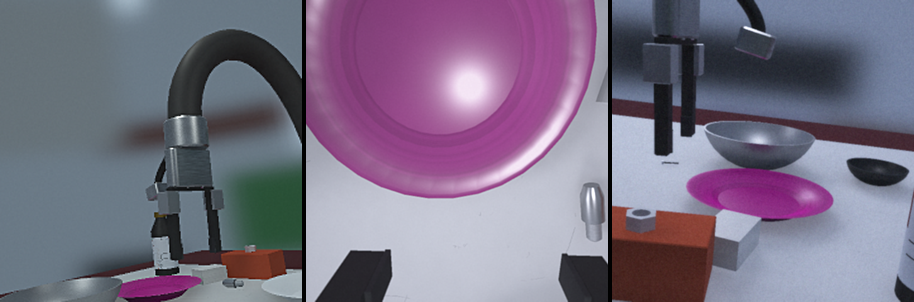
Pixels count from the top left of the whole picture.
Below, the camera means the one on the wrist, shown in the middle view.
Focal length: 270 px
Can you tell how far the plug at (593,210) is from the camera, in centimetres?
15.6 centimetres

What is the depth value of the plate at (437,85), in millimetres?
156 millimetres

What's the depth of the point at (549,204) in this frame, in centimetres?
17.1 centimetres

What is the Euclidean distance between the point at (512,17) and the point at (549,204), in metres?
0.116 metres

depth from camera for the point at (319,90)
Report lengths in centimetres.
15.2 centimetres

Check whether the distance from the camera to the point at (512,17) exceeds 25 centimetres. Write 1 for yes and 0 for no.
0

